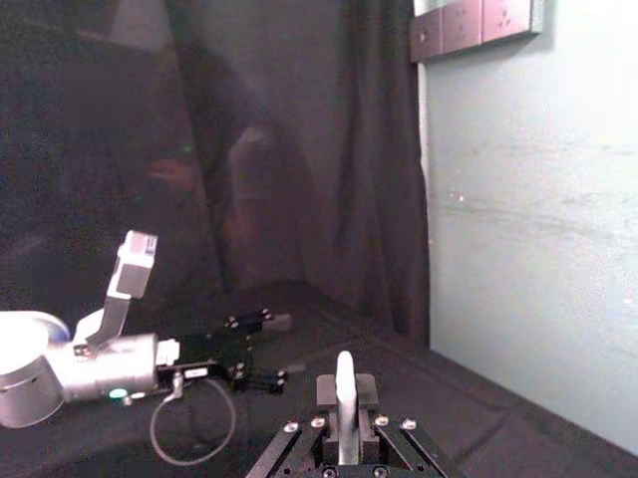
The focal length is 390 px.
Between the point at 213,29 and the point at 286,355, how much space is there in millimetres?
619

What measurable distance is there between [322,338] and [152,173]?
1.514ft

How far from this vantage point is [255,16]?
0.767 m

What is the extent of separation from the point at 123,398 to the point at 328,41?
755 millimetres

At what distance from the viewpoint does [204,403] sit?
1.742 feet

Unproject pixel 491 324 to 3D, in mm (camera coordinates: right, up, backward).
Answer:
(387, -188, -870)

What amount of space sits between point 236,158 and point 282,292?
1.028ft

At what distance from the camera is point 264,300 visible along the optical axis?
0.860 metres

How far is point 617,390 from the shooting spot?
0.681 m

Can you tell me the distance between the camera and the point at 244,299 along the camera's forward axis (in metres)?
0.876

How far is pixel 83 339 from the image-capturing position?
364 mm

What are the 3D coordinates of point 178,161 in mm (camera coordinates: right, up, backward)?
(-281, 158, -789)

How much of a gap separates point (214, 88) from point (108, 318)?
56.6 cm

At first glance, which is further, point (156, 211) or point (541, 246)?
point (156, 211)

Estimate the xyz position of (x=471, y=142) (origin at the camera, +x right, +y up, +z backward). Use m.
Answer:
(0.321, 0.204, -0.822)

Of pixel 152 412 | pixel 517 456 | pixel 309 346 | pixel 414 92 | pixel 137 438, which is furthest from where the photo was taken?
pixel 414 92

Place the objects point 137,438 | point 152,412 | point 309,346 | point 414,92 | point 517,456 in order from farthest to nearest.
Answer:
point 414,92 → point 309,346 → point 152,412 → point 137,438 → point 517,456

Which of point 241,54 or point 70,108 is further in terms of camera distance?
point 241,54

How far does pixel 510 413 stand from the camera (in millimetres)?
460

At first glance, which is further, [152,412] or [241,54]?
[241,54]

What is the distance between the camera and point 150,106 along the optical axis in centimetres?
73.8

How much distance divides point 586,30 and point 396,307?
67.3 centimetres

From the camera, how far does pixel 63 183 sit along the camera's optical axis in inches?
28.37
